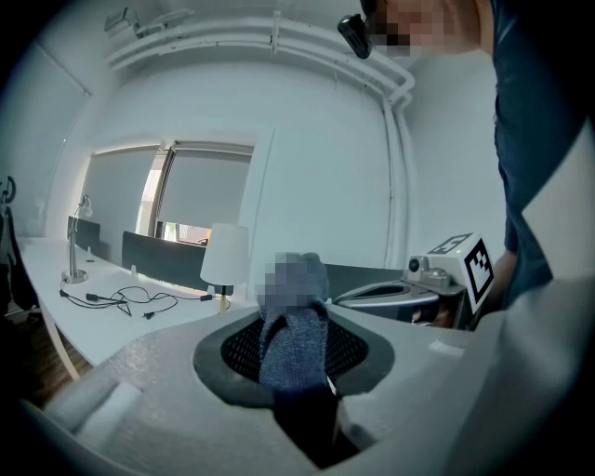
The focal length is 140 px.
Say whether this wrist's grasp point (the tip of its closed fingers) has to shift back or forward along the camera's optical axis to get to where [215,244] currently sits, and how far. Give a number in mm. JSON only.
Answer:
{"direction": "forward", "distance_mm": 258}

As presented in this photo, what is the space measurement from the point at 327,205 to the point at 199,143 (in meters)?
1.121

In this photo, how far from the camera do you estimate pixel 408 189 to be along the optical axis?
1.007 meters

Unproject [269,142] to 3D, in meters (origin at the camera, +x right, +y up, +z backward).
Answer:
(-0.179, 0.614, -0.811)

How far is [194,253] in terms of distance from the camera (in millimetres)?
638

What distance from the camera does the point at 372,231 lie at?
3.240ft

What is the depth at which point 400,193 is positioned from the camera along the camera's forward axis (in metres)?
0.964

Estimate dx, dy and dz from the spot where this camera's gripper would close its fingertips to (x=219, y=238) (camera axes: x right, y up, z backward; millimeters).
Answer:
(-227, 47, -262)

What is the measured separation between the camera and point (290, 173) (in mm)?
855

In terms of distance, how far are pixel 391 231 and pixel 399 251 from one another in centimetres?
16.3

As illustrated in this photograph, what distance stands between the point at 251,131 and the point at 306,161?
1.398 feet

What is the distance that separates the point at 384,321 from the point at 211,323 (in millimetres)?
102

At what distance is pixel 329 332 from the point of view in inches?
3.32

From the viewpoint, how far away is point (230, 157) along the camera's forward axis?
943 mm

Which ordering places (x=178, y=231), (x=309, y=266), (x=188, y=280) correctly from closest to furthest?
1. (x=309, y=266)
2. (x=188, y=280)
3. (x=178, y=231)

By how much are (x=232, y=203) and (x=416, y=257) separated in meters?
1.051

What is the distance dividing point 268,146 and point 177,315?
1023mm

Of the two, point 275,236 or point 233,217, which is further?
point 233,217

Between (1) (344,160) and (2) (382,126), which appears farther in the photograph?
(2) (382,126)

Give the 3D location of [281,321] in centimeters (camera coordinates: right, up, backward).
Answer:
(-1.0, -5.5, -8.2)

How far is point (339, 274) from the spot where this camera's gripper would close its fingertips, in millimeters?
725

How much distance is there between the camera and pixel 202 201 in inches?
35.57

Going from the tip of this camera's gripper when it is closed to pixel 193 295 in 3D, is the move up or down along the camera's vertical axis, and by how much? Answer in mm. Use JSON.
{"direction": "down", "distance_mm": 257}

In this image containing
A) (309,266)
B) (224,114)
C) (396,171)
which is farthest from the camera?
(396,171)

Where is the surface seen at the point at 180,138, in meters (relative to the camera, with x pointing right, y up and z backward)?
(-0.916, 0.779, -0.781)

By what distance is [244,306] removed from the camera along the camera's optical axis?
643 millimetres
